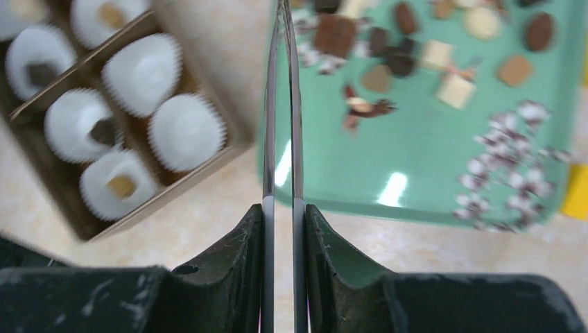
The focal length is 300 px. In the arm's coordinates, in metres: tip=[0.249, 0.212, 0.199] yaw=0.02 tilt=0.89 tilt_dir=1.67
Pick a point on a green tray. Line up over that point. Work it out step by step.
Green tray: pixel (437, 164)
Going straight down, the gripper lands at: (305, 189)
Error right in the image ≈ 0.141 m
Error up in the image ≈ 0.027 m
Image right, in the arm's axes = (cos(yaw), sin(yaw)) = (cos(0.02), sin(0.02)) = (1.000, 0.020)
Image up, in the arm's axes = (-sin(yaw), cos(yaw)) = (-0.020, 1.000)
Move = error right × image right + error up × image up = 0.141 × (1.000, 0.020) + 0.027 × (-0.020, 1.000) = (0.140, 0.030) m
Goal = tip + move = (0.249, 0.212) + (0.140, 0.030) = (0.389, 0.242) m
Distance to move = √(0.140² + 0.030²) = 0.143 m
Already lined up (within 0.02 m)? 0.143 ≥ 0.02, so no
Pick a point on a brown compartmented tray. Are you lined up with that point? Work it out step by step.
Brown compartmented tray: pixel (23, 114)
Going straight down, the gripper lands at: (305, 189)
Error right in the image ≈ -0.294 m
Error up in the image ≈ 0.079 m
Image right, in the arm's axes = (cos(yaw), sin(yaw)) = (cos(0.02), sin(0.02)) = (1.000, 0.020)
Image up, in the arm's axes = (-sin(yaw), cos(yaw)) = (-0.020, 1.000)
Move = error right × image right + error up × image up = -0.294 × (1.000, 0.020) + 0.079 × (-0.020, 1.000) = (-0.296, 0.073) m
Goal = tip + move = (0.249, 0.212) + (-0.296, 0.073) = (-0.047, 0.285) m
Distance to move = √((-0.296)² + 0.073²) = 0.305 m
Lined up (within 0.02 m)? 0.305 ≥ 0.02, so no
